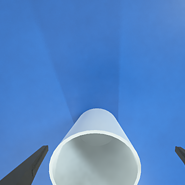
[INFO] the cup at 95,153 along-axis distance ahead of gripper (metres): 0.080
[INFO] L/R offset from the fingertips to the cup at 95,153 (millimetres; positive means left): 17
